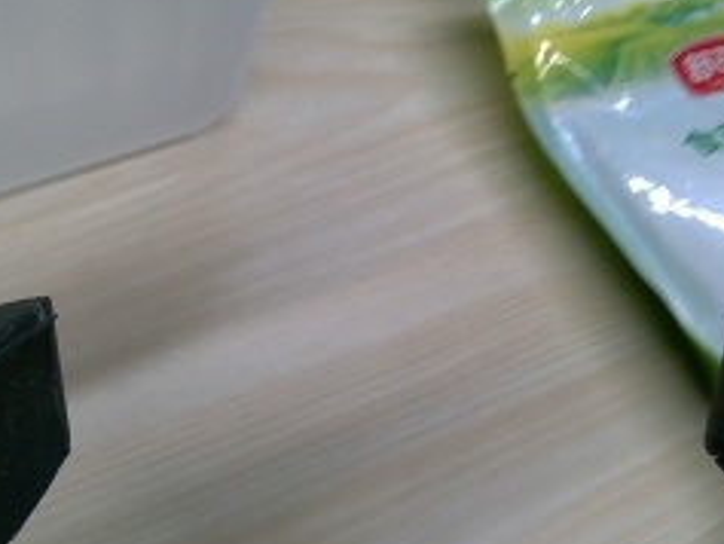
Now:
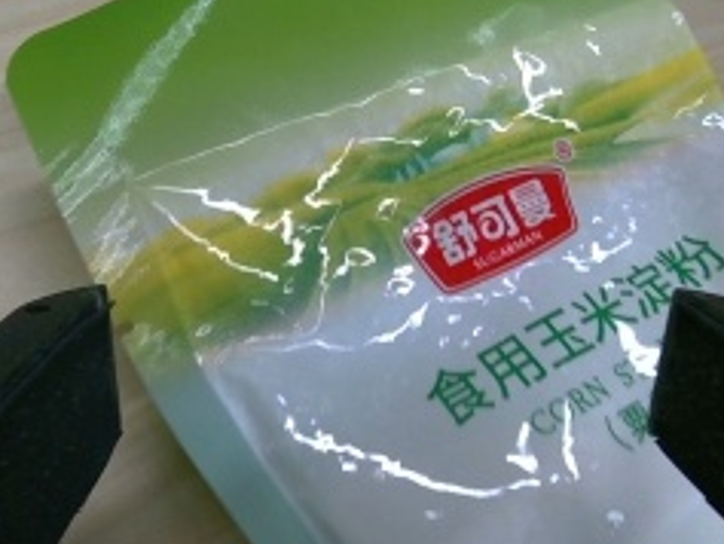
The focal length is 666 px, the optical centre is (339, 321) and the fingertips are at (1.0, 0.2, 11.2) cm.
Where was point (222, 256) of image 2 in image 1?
[565, 48]
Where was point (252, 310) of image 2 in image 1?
[579, 79]
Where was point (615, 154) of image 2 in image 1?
out of view
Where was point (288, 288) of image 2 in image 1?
[598, 77]
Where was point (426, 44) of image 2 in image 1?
out of view
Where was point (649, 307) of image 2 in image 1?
out of view
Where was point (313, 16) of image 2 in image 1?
out of view
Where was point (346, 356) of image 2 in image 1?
[633, 116]
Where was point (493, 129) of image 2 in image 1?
out of view
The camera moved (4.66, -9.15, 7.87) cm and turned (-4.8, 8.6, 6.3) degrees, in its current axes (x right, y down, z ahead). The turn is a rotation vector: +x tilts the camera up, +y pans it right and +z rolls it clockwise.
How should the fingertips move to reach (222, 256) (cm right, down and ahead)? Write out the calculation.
In image 1: (565, 48)
Lens distortion: small
Corrected for the turn = (565, 48) rotated by (4.8, -8.6, -6.3) degrees = (431, -27)
Parallax in y = -27 - 256 = -283 px
Pixels from centre = -27 - 321 = -348 px
Depth = (focal length * move down - pixels from centre * move ahead) / parallax = (666 * (-9.15) - (-348) * 7.87) / (-283) = (-6093.9 - (-2738.76)) / (-283) = -3355.14 / (-283) = 11.9 cm
Right of the camera = (x - centre x) * depth / focal length = (222 - 339) * 11.9 / 666 = -2.1 cm
Down from the camera = (y - centre y) * depth / focal length = (256 - 321) * 11.9 / 666 = -1.2 cm
From the fingertips = (right, down, depth) - fingertips = (-2.1, -1.2, 11.9) - (1.0, 0.2, 11.2) = (-3.1, -1.4, 0.7) cm
Is that point where the fingertips would close? maybe
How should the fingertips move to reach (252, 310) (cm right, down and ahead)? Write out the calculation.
In image 1: (579, 79)
Lens distortion: small
Corrected for the turn = (579, 79) rotated by (4.8, -8.6, -6.3) degrees = (447, 5)
Parallax in y = 5 - 310 = -305 px
Pixels from centre = 5 - 321 = -316 px
Depth = (focal length * move down - pixels from centre * move ahead) / parallax = (666 * (-9.15) - (-316) * 7.87) / (-305) = (-6093.9 - (-2486.92)) / (-305) = -3606.98 / (-305) = 11.8 cm
Right of the camera = (x - centre x) * depth / focal length = (252 - 339) * 11.8 / 666 = -1.5 cm
Down from the camera = (y - centre y) * depth / focal length = (310 - 321) * 11.8 / 666 = -0.2 cm
From the fingertips = (right, down, depth) - fingertips = (-1.5, -0.2, 11.8) - (1.0, 0.2, 11.2) = (-2.5, -0.4, 0.6) cm
Is that point where the fingertips would close? maybe
